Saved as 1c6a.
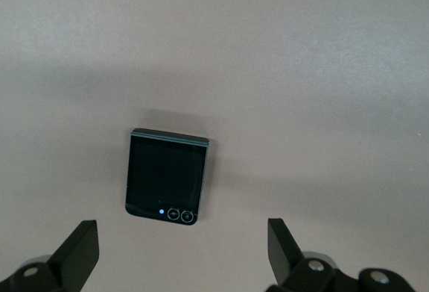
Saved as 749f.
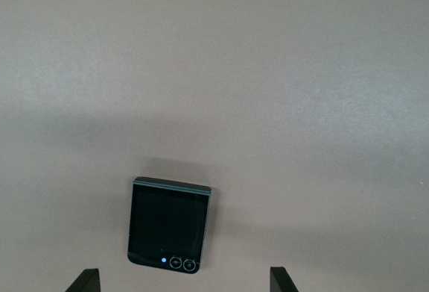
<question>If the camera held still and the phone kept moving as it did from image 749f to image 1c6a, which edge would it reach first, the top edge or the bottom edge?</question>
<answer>the top edge</answer>
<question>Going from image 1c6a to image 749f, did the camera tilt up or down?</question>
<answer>up</answer>
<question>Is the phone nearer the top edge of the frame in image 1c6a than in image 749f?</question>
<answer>yes</answer>
